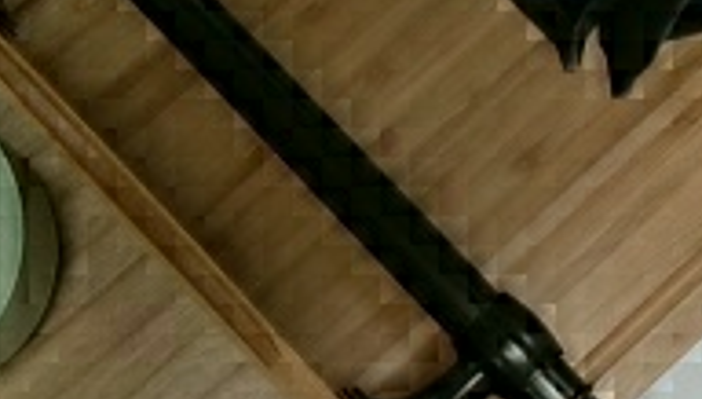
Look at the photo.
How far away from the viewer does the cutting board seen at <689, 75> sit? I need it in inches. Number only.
17.4
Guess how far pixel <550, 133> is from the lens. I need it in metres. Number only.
0.442
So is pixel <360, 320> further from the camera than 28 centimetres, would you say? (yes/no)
Yes
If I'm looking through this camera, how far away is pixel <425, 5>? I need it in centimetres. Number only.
45.6
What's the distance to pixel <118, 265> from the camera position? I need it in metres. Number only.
0.424
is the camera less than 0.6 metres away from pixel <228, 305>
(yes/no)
Yes
